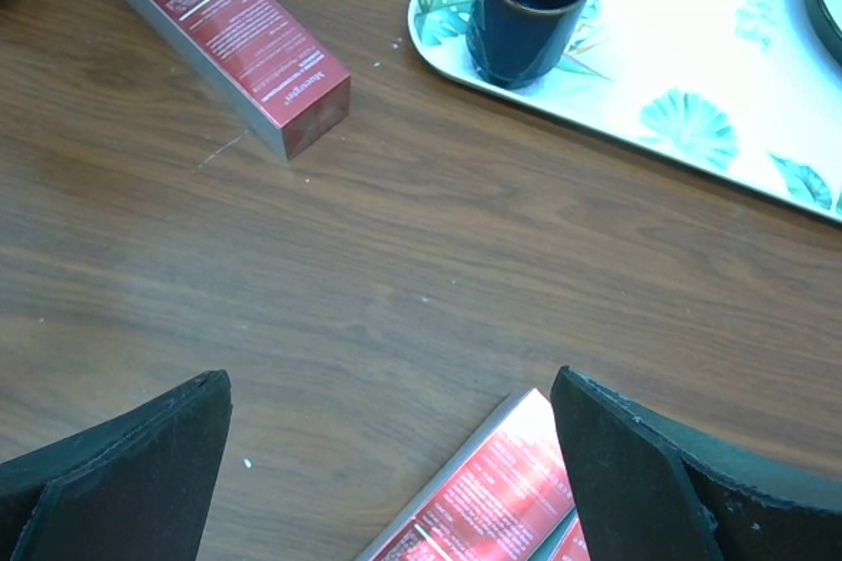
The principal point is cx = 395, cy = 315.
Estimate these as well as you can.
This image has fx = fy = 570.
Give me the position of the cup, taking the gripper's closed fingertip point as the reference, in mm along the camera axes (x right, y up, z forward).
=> (65, 182, 169)
